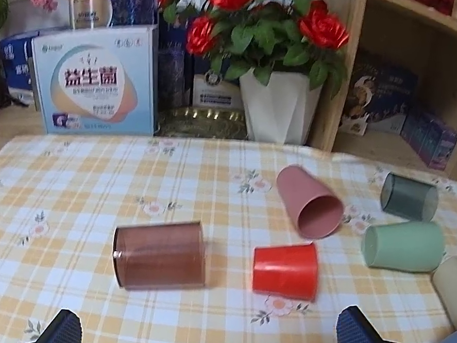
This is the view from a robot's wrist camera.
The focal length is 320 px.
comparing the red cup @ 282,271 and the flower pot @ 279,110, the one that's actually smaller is the red cup.
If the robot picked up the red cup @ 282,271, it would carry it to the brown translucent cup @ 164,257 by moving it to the left in the frame.
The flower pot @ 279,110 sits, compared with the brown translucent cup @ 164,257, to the right in the photo.
